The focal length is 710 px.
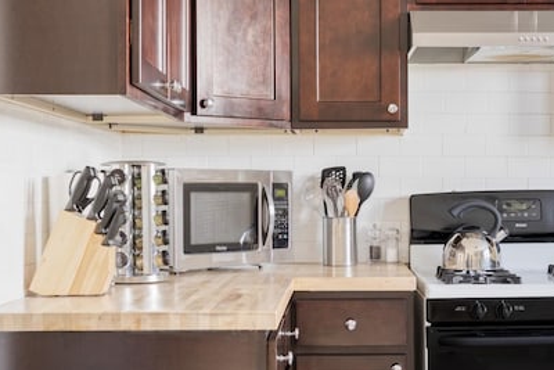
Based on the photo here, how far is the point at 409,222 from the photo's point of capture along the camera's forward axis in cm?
279

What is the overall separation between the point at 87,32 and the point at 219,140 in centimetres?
122

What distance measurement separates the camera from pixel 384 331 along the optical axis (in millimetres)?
2272

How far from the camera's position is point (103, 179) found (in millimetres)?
2178

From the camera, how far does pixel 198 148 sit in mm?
2874

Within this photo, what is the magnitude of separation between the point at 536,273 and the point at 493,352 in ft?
1.66

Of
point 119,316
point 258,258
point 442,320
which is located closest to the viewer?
point 119,316

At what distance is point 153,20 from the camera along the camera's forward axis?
189cm

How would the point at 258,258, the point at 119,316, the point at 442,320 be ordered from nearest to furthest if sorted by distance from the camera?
the point at 119,316, the point at 442,320, the point at 258,258

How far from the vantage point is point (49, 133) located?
84.4 inches

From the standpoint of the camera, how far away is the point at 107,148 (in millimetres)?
2728

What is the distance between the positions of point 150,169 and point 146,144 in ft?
2.21

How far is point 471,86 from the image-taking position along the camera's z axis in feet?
9.16

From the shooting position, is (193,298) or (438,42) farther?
(438,42)

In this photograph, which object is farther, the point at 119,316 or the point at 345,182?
the point at 345,182

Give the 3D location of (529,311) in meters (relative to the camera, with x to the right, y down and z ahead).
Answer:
(0.79, 0.39, 2.16)

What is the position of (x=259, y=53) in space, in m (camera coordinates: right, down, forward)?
(-0.06, -0.45, 2.47)

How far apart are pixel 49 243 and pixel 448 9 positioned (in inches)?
60.2

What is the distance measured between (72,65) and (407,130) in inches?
59.1

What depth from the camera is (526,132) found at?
278 cm

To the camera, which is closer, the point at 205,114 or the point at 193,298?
the point at 193,298

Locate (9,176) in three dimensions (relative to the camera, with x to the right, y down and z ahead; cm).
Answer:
(-68, -2, 188)

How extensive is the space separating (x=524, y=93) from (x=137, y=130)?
153 cm
